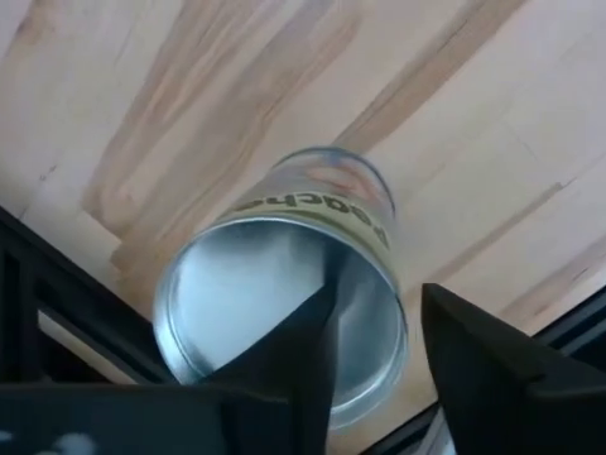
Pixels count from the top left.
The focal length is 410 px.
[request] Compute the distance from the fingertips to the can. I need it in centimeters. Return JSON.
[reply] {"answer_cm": 3.2}
